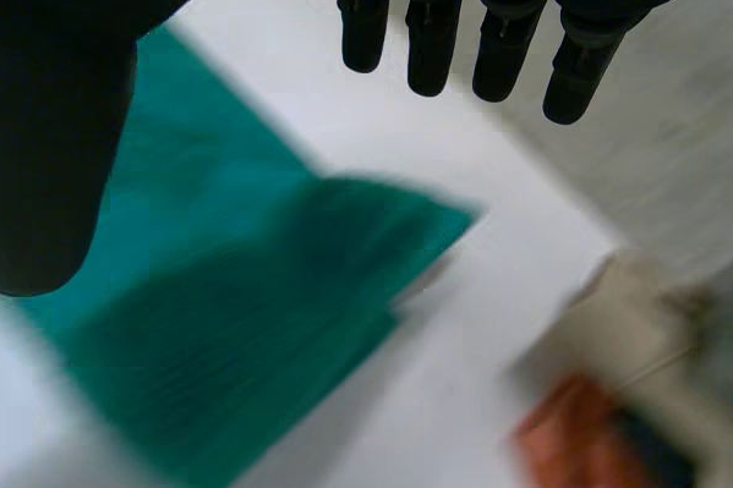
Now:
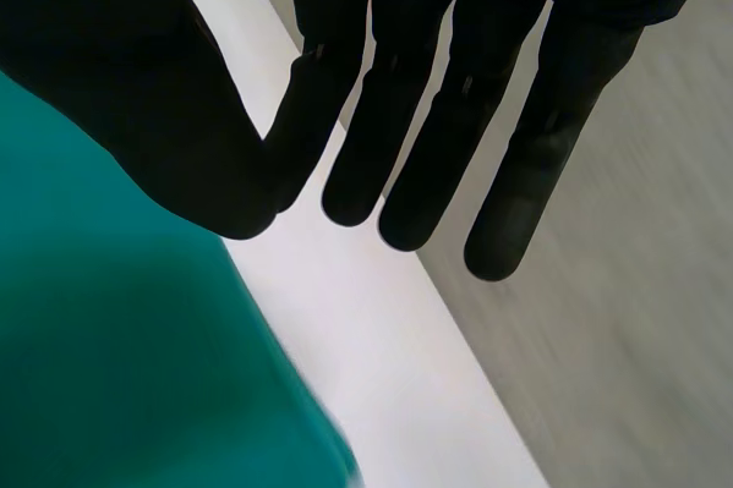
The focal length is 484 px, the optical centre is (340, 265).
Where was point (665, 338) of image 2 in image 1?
[707, 14]
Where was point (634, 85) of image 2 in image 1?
out of view
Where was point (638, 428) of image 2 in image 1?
[692, 136]
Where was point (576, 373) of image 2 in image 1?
[609, 100]
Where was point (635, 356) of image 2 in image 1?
[674, 53]
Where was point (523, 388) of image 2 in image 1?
[555, 139]
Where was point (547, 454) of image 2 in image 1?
[596, 200]
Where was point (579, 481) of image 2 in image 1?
[637, 217]
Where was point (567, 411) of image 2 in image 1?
[608, 147]
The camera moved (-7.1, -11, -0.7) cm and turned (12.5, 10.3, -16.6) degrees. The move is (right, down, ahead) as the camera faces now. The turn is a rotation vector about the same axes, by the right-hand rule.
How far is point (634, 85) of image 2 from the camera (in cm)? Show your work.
Match in image 1: out of view, so can't triangulate
Depth: about 52.5 cm
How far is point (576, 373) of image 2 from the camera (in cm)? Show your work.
Match in image 1: (609, 100)
Lens distortion: small
Without the rotation = (609, 100) rotated by (-12.5, -10.3, 16.6) degrees = (516, 280)
Shift in y = 280 - 373 = -93 px
Pixels from centre = 280 - 265 = 15 px
Depth = (focal length * move down - pixels from centre * move ahead) / shift = (484 * (-11) - 15 * (-0.7)) / (-93) = (-5324 - (-10.5)) / (-93) = -5313.5 / (-93) = 57.1 cm
